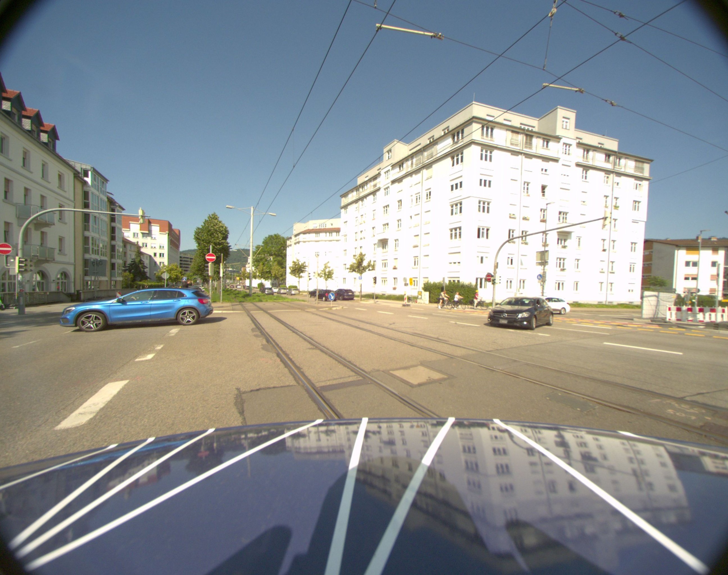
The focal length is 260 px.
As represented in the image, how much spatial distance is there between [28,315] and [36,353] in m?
13.2

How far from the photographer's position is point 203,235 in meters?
28.9

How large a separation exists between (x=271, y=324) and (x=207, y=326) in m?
2.51

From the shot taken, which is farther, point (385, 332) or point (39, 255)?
point (39, 255)

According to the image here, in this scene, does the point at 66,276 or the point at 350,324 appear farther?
the point at 66,276

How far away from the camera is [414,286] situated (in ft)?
120

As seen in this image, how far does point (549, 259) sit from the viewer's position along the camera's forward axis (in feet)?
100

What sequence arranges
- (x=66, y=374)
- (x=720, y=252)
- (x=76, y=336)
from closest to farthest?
(x=66, y=374)
(x=76, y=336)
(x=720, y=252)

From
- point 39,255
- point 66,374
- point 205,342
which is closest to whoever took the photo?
point 66,374

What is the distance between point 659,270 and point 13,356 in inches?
3649

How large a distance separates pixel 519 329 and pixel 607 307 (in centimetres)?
3044

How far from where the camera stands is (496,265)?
2290cm

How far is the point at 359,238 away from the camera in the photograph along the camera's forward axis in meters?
46.5

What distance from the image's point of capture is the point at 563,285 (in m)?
32.1

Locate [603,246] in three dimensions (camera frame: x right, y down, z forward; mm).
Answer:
(31177, -5683, 33450)

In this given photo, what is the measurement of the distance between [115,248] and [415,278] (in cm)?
4762

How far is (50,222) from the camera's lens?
2328 centimetres

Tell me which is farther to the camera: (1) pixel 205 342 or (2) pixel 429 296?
(2) pixel 429 296

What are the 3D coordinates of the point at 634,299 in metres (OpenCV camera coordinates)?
(37.39, 1.33, 35.58)

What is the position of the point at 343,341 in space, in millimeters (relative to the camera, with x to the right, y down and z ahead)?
(-678, 1553, 7705)

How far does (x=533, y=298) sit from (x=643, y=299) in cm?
1406

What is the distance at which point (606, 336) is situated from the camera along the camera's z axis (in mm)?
10700

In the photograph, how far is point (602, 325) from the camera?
1470cm
